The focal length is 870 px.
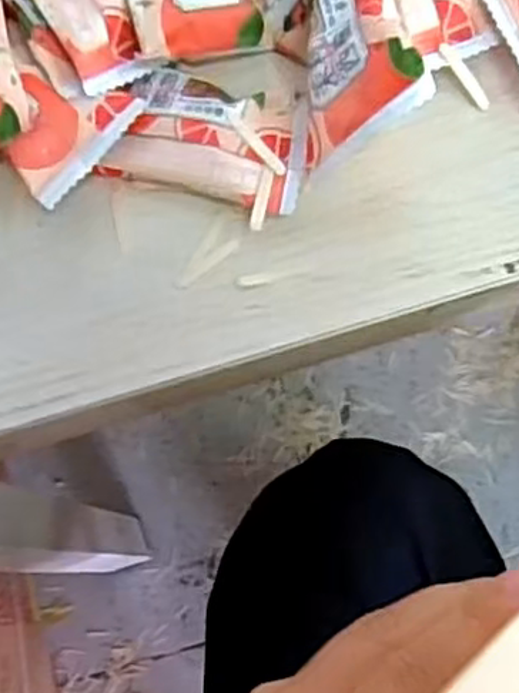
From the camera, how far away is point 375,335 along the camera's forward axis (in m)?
0.26

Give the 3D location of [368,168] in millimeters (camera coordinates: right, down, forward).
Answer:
(31, -49, 261)

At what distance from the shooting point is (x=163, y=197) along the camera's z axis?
0.868 feet

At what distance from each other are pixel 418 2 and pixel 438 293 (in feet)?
0.26

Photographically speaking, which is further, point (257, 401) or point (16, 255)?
point (257, 401)

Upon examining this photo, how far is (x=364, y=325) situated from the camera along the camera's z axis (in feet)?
0.82

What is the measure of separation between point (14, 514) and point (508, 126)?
0.42m

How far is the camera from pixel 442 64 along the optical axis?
26.2 centimetres

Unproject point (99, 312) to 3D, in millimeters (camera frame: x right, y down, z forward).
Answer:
(-47, -9, 259)

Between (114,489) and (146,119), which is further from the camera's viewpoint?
(114,489)

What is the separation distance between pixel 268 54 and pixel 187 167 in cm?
4.3

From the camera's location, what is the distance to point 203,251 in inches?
10.23

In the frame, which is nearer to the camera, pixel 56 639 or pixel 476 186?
pixel 476 186

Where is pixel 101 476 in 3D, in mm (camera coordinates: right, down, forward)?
(-180, 150, 980)

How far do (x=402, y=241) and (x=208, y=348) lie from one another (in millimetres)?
63

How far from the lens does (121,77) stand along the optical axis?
263mm

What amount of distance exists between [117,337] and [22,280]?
0.108ft

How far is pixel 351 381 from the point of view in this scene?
0.99 m

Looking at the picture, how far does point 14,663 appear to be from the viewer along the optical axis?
765 mm

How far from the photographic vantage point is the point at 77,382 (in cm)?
25.5

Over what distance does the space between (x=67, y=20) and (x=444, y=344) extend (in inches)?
30.59
